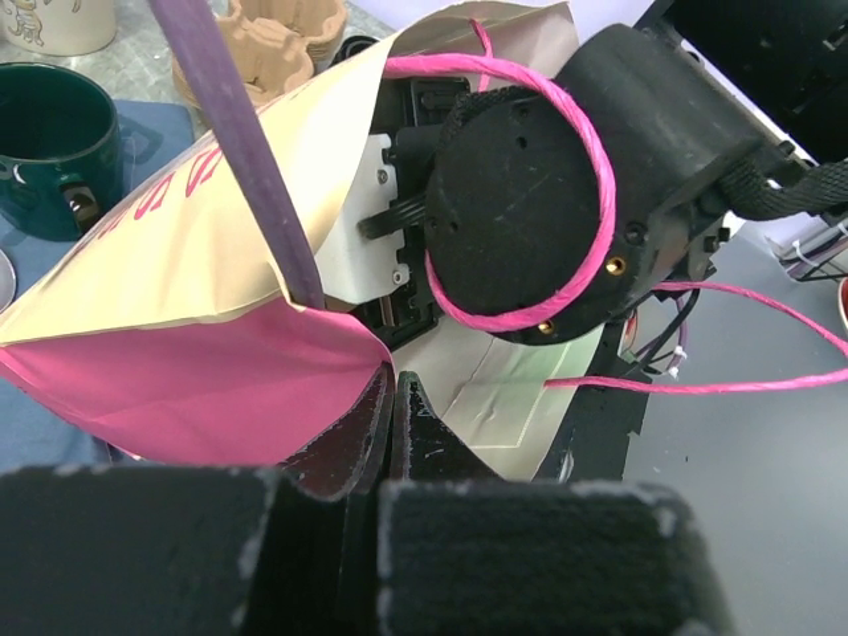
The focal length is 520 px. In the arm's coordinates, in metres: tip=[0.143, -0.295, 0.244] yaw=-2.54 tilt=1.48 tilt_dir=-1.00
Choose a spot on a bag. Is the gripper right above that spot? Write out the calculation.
Bag: at (186, 378)
Going straight down, the gripper lands at: (296, 537)
Gap right in the image ≈ -0.066 m
Gap up in the image ≈ 0.021 m
Image right, in the arm's axes = (cos(yaw), sin(yaw)) = (cos(-2.54), sin(-2.54)) = (-0.824, -0.566)
Image up, in the arm's axes = (-sin(yaw), cos(yaw)) = (0.566, -0.824)
Move = gap right × image right + gap up × image up = -0.066 × (-0.824, -0.566) + 0.021 × (0.566, -0.824) = (0.066, 0.020) m
Goal = tip + move = (0.143, -0.295) + (0.066, 0.020) = (0.209, -0.275) m
Length of the move = √(0.066² + 0.020²) = 0.069 m
Lined up (within 0.02 m)? 0.069 ≥ 0.02, so no
